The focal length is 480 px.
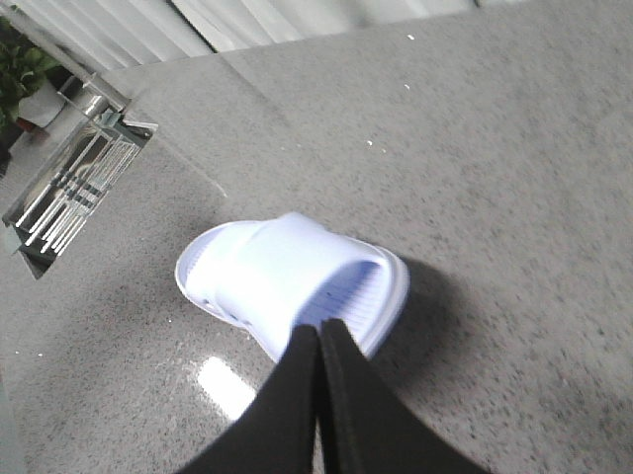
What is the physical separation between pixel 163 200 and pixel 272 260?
44.0 centimetres

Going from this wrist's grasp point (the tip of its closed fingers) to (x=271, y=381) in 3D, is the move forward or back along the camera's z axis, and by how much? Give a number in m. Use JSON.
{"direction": "back", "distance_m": 0.031}

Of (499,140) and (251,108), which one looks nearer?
(499,140)

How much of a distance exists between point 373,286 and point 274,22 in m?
0.566

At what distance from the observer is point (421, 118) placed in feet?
1.473

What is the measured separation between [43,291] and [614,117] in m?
0.813

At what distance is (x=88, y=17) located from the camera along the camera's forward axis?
121.2 cm

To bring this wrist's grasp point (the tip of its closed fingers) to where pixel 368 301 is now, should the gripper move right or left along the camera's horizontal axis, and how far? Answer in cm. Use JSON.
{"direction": "right", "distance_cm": 2.6}

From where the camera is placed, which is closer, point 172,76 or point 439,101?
point 439,101

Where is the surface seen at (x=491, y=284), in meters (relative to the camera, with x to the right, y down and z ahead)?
(0.109, 0.037, 0.310)

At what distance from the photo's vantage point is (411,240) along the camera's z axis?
37.3 centimetres

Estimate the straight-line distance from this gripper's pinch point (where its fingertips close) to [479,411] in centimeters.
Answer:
19.1

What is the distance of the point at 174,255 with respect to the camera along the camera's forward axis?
1.936 feet

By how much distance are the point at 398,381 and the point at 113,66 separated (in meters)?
1.437

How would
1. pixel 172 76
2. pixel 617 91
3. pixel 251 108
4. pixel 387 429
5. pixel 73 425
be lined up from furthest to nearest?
1. pixel 172 76
2. pixel 251 108
3. pixel 73 425
4. pixel 617 91
5. pixel 387 429

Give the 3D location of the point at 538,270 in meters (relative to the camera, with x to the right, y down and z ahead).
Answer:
(0.133, 0.026, 0.297)

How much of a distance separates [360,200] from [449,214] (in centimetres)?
9.5

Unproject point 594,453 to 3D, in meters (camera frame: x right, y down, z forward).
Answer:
(0.129, 0.107, 0.229)

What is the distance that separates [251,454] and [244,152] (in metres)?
0.588

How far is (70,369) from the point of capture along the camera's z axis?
1.922 feet

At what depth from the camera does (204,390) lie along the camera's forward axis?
420 millimetres

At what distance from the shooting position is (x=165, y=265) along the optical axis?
1.939 ft

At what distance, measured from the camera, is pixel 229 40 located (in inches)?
33.93

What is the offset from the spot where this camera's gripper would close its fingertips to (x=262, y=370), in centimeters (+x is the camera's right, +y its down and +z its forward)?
(-4.7, 8.4, 27.3)

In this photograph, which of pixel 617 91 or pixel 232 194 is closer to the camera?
pixel 617 91

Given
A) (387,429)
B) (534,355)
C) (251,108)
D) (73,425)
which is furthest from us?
(251,108)

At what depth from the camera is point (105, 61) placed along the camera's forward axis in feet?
4.779
